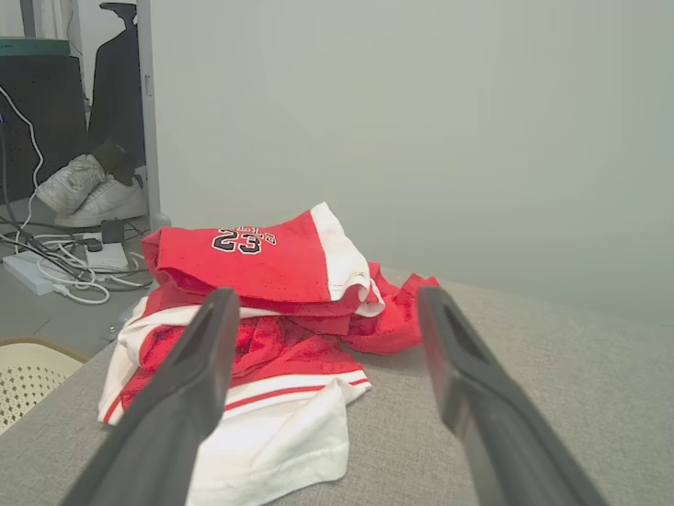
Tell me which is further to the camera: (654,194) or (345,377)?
(654,194)

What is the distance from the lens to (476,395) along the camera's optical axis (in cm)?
7.5

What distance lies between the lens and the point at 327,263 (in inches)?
13.29

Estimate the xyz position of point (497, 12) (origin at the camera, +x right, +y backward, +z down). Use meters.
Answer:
(0.229, -0.646, -0.341)

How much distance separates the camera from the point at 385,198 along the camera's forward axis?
793mm

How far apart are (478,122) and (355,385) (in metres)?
0.534

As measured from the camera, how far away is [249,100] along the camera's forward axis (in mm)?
795

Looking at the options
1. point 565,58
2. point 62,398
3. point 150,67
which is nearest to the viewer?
point 62,398

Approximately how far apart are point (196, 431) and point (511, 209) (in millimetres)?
740

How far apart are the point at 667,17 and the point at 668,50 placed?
4.2cm

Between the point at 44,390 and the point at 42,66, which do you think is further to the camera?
the point at 42,66

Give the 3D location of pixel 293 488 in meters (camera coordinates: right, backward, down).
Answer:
(-0.023, -0.240, 0.129)

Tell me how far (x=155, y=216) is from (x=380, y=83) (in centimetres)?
53.1

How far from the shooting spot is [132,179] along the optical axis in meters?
1.478

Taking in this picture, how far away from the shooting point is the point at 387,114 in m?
0.740

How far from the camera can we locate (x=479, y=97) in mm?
693

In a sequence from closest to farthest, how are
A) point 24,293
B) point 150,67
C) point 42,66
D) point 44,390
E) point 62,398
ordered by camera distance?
point 62,398
point 44,390
point 150,67
point 24,293
point 42,66

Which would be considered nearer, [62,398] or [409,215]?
[62,398]

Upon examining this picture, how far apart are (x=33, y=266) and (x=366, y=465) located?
1212mm

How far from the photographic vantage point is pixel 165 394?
7.3 centimetres

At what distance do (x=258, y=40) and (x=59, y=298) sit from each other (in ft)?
2.572

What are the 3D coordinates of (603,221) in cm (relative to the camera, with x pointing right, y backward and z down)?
(42.1, -70.7, -5.0)

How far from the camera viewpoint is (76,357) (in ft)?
2.172
